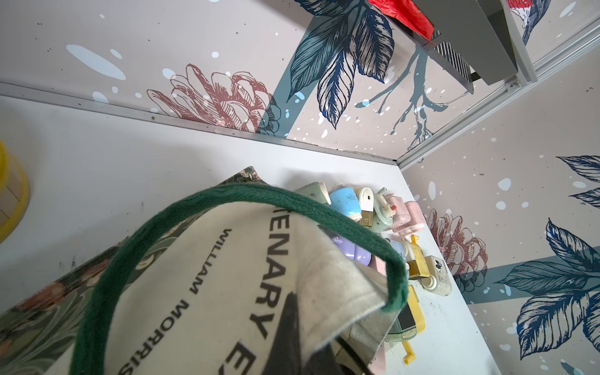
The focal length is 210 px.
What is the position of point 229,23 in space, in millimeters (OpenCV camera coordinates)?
(-105, -228, 320)

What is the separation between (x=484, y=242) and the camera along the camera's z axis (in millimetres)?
673

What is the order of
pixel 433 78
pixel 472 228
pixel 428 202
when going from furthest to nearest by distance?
pixel 428 202
pixel 472 228
pixel 433 78

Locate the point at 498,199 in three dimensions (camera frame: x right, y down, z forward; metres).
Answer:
(0.618, 0.045, 0.648)

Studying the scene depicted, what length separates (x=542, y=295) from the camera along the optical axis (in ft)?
1.863

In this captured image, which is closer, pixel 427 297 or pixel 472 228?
pixel 427 297

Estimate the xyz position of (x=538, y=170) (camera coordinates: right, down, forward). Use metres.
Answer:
(0.666, -0.033, 0.582)

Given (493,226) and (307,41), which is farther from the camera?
(493,226)

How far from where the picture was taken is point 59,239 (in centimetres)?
24.0

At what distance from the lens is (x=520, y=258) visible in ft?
1.987

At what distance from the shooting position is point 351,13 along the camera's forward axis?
0.359 meters

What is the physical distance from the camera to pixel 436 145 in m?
0.790

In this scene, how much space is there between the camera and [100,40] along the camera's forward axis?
0.954 ft

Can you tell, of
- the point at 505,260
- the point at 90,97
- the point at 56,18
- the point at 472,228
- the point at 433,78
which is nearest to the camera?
the point at 56,18

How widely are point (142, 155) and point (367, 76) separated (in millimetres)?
473

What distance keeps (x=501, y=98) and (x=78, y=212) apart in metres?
1.009

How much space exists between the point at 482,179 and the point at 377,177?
1.103 ft

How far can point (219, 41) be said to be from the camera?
336 millimetres

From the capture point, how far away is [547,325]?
559mm

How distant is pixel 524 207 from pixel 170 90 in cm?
93.3

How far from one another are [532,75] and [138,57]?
88.8cm

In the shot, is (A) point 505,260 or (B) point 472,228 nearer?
(A) point 505,260

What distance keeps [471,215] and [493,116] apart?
303 mm
